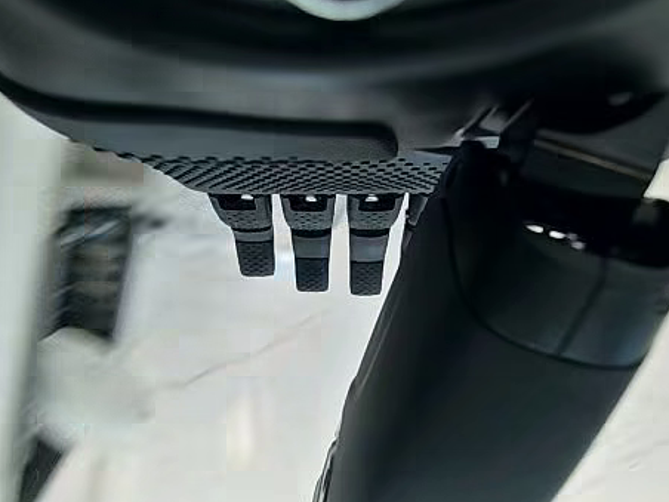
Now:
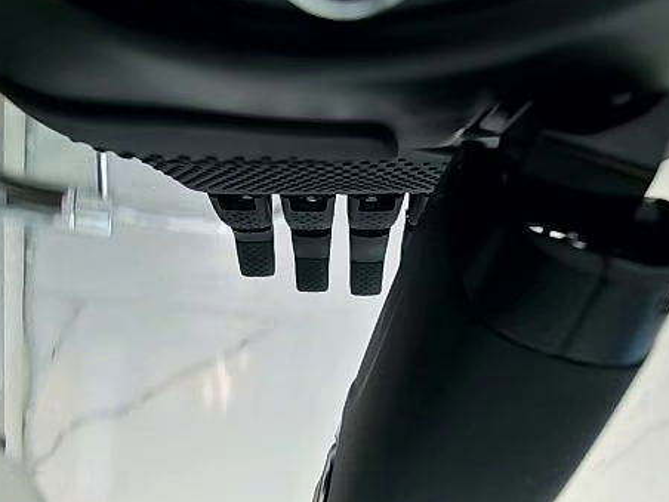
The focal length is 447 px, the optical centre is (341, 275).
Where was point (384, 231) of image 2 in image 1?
on the gripper
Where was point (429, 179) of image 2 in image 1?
on the gripper
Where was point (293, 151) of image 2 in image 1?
on the gripper
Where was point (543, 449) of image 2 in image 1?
on the gripper
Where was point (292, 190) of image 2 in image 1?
on the gripper
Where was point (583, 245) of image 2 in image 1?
on the gripper
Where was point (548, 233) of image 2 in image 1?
on the gripper
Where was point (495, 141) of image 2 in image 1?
on the gripper
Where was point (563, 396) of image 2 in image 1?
on the gripper
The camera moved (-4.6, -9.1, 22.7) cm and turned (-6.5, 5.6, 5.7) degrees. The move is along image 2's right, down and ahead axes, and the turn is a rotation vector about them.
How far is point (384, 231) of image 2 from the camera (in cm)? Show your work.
Same point in image 1: it moves with the camera, so can't triangulate
Depth by eye ≈ 17.0 cm
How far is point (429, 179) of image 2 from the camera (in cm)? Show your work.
Same point in image 1: it moves with the camera, so can't triangulate
Depth by eye ≈ 9.8 cm
